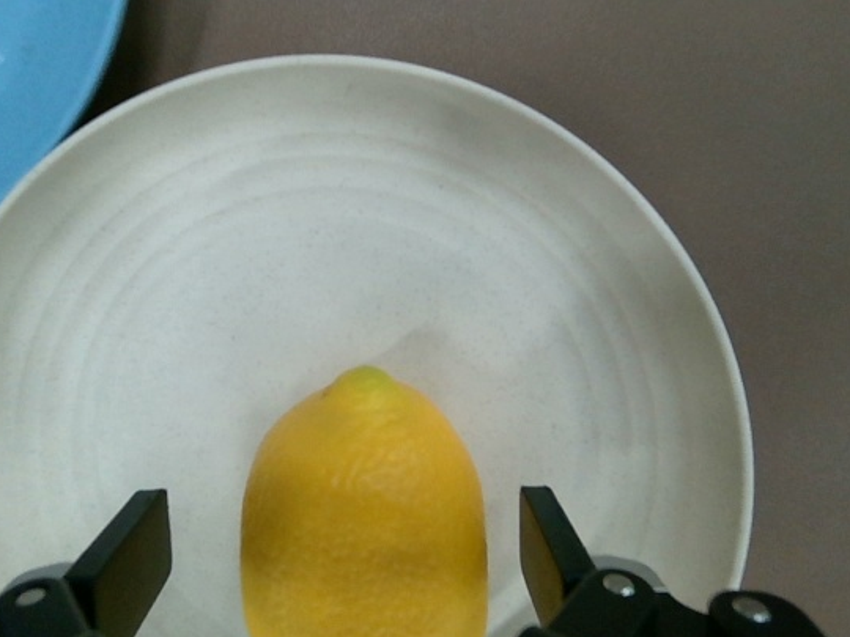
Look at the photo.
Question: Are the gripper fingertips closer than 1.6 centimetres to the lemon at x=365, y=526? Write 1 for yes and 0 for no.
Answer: 0

